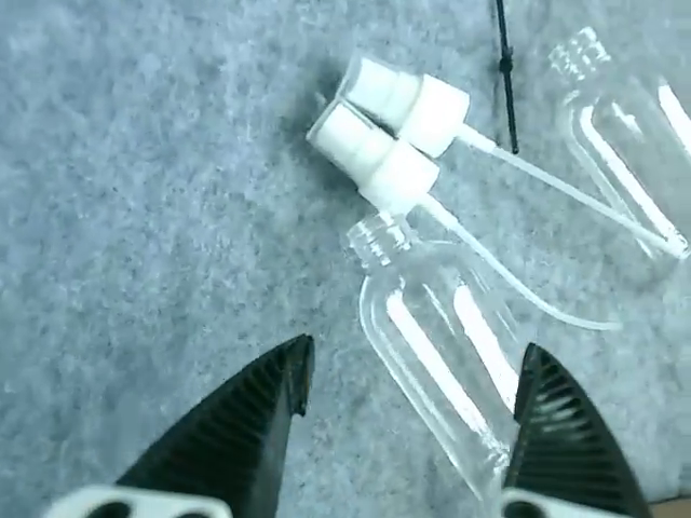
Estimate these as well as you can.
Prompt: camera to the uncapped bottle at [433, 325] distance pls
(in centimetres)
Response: That's 17.5 centimetres.

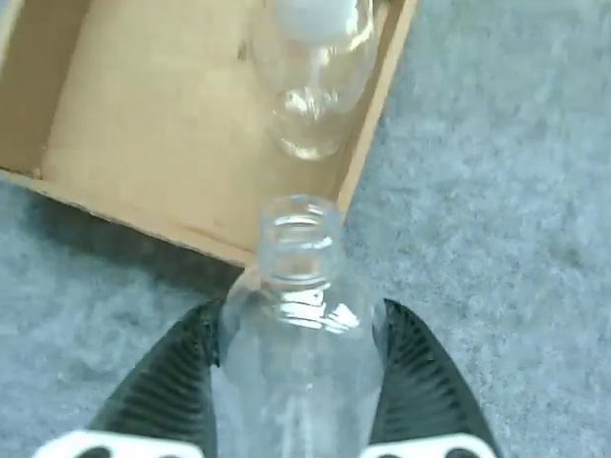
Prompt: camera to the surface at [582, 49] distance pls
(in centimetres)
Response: That's 22.1 centimetres.

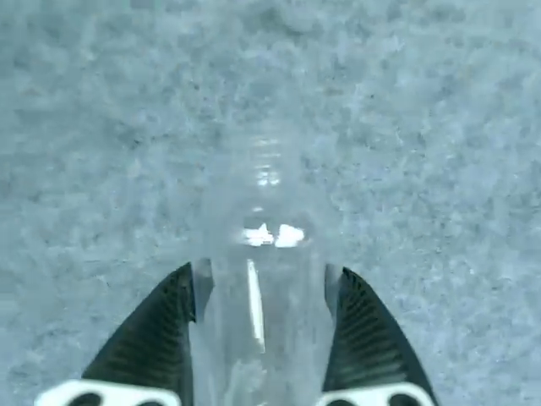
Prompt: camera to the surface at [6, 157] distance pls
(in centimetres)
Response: That's 13.0 centimetres.

